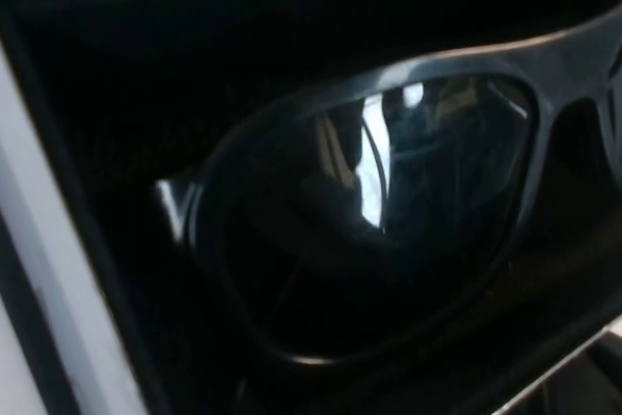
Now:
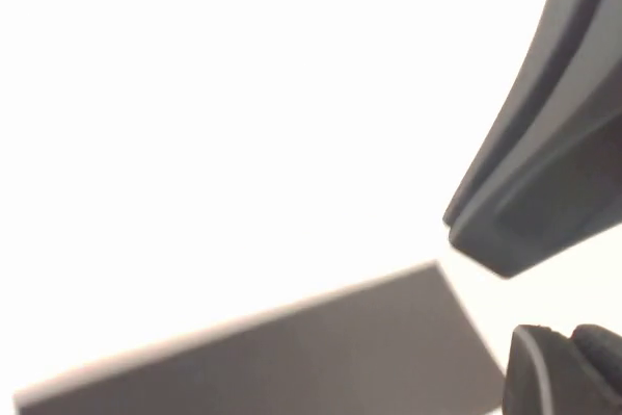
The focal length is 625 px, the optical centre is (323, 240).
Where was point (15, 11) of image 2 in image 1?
out of view
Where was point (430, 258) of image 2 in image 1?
out of view
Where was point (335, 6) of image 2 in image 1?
out of view
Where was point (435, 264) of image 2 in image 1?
out of view
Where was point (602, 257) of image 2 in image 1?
out of view
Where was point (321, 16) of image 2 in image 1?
out of view
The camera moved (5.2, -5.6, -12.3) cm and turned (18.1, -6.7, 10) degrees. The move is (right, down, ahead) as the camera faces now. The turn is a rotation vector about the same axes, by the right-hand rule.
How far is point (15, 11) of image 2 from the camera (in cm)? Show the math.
Match in image 1: out of view, so can't triangulate
Estimated depth ≈ 33.0 cm
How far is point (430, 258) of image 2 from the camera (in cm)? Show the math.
Match in image 1: out of view, so can't triangulate
Estimated depth ≈ 32.4 cm
